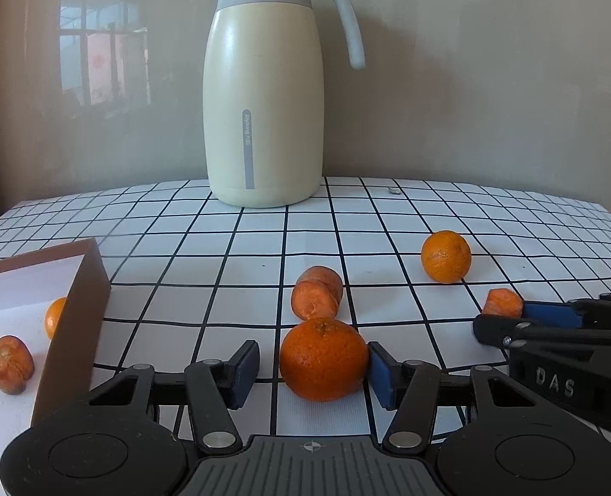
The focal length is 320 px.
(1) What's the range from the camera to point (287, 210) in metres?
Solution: 0.335
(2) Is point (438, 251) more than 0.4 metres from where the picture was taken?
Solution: No
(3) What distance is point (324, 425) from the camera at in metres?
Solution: 0.134
